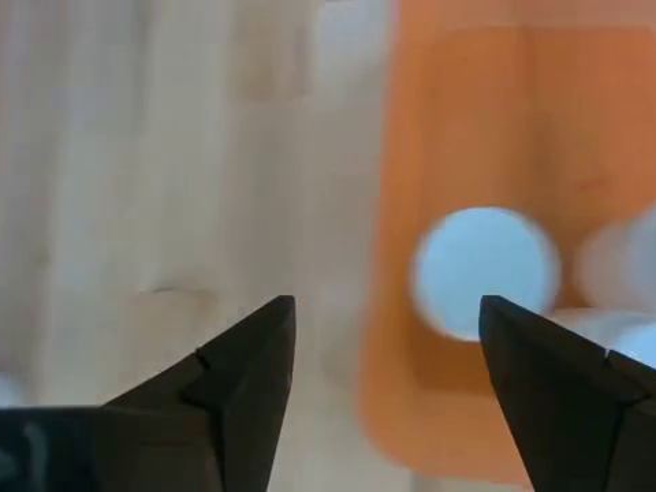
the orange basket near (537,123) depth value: 189 mm
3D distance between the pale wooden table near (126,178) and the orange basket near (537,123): 197 mm
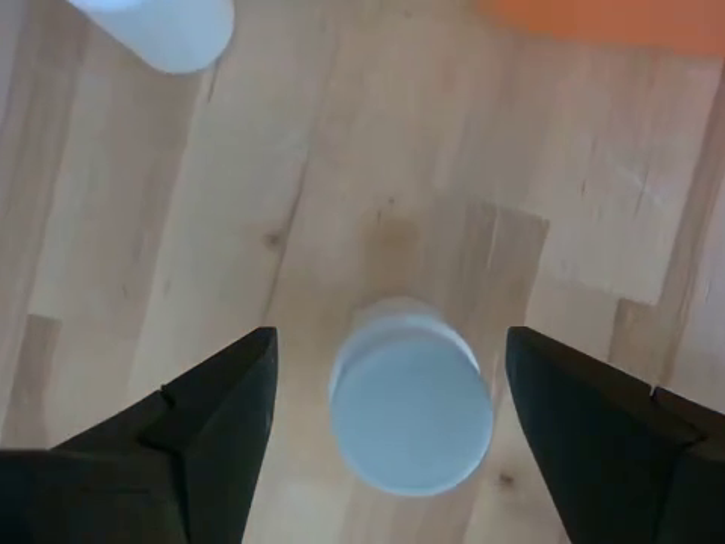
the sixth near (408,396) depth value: 101 mm
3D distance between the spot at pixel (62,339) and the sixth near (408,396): 146 mm
